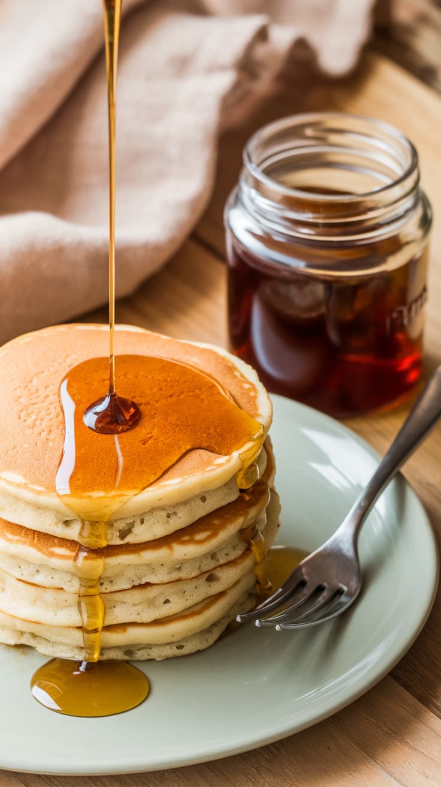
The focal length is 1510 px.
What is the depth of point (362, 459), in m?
0.529
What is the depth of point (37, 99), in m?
0.640
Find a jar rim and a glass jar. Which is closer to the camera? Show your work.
Jar rim: at (340, 128), depth: about 60.7 cm
Glass jar: at (329, 261), depth: about 54.8 cm
Compare the depths: 54.8 < 60.7
Answer: glass jar
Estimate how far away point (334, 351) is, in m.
0.565
